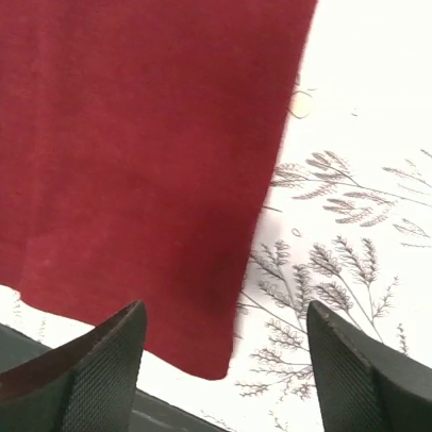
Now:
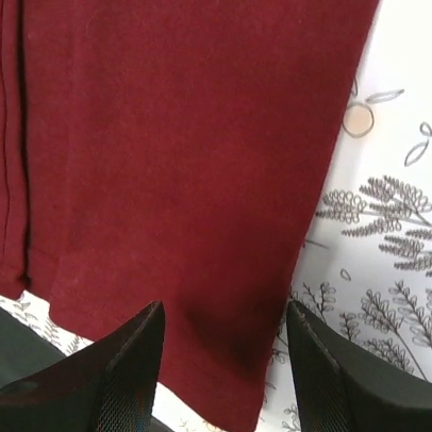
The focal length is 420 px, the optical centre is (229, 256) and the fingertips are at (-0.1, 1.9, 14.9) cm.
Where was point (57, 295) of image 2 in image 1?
[28, 277]
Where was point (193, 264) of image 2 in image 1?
[166, 235]
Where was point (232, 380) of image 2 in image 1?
[203, 334]
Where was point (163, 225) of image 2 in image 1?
[133, 202]
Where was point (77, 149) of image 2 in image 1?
[44, 136]
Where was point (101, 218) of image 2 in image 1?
[71, 200]
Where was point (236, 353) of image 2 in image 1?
[206, 311]
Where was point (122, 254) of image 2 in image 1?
[94, 233]
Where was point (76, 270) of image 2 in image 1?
[46, 252]
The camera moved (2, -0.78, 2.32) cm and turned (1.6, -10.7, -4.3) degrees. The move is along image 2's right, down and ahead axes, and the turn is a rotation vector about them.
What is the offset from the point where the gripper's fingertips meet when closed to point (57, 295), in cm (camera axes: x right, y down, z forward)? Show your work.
Same point in image 1: (28, 277)
Lens distortion: small
With the camera's turn undone = (28, 277) rotated by (-1.6, 10.7, 4.3) degrees = (116, 276)
Shift in x = 116 - 57 = 59 px
Pixels from centre = 116 - 229 = -113 px
Depth = (focal length × move right - pixels from centre × move ahead) / shift = (420 × 2 - (-113) × 2.32) / 59 = (840 - (-262.16)) / 59 = 1102.16 / 59 = 18.7 cm
Right of the camera = (x - centre x) × depth / focal length = (57 - 229) × 18.7 / 420 = -7.7 cm
Down from the camera = (y - centre y) × depth / focal length = (295 - 256) × 18.7 / 420 = 1.7 cm
Offset = (right, down, depth) - fingertips = (-7.7, 1.7, 18.7) - (-0.1, 1.9, 14.9) = (-7.6, -0.2, 3.8) cm
Is that point where the fingertips would close? no
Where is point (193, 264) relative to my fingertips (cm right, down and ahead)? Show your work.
Same point in image 1: (166, 235)
Lens distortion: small
With the camera's turn undone = (166, 235) rotated by (-1.6, 10.7, 4.3) degrees = (246, 245)
Shift in x = 246 - 193 = 53 px
Pixels from centre = 246 - 229 = 17 px
Depth = (focal length × move right - pixels from centre × move ahead) / shift = (420 × 2 - 17 × 2.32) / 53 = (840 - 39.44) / 53 = 800.56 / 53 = 15.1 cm
Right of the camera = (x - centre x) × depth / focal length = (193 - 229) × 15.1 / 420 = -1.3 cm
Down from the camera = (y - centre y) × depth / focal length = (264 - 256) × 15.1 / 420 = 0.3 cm
Offset = (right, down, depth) - fingertips = (-1.3, 0.3, 15.1) - (-0.1, 1.9, 14.9) = (-1.2, -1.6, 0.2) cm
Is that point where the fingertips would close? maybe
